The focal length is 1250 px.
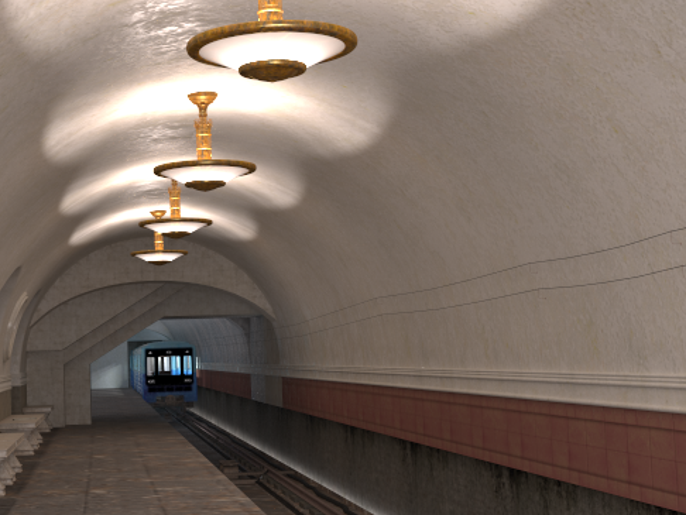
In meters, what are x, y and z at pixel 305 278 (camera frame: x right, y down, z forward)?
(-0.64, 0.36, 21.25)

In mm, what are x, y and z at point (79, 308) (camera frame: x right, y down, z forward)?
(-5697, 1105, 26721)

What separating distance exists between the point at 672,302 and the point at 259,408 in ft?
79.3

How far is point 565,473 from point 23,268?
10.1 metres

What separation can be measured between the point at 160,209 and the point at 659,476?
44.5ft

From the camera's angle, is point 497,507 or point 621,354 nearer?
point 621,354

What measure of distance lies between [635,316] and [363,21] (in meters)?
2.92

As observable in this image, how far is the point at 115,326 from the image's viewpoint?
27.6 metres

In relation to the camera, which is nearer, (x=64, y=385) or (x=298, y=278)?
(x=298, y=278)

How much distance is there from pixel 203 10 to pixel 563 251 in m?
3.50

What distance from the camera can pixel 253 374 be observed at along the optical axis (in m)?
32.5

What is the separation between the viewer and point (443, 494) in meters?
15.1

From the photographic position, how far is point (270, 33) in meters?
6.97

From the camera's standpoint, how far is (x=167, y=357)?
4916 cm

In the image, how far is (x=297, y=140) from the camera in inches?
543

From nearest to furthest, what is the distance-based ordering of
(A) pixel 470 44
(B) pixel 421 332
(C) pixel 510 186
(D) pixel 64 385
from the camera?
(A) pixel 470 44, (C) pixel 510 186, (B) pixel 421 332, (D) pixel 64 385

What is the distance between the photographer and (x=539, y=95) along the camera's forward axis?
894 cm

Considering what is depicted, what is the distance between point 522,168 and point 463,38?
1.63 m

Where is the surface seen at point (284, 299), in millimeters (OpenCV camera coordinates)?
(-1150, 826, 24475)

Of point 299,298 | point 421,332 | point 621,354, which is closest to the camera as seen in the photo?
point 621,354

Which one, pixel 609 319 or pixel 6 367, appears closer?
pixel 609 319

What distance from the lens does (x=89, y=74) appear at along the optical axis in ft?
32.7

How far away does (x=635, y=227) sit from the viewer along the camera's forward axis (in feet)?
29.4
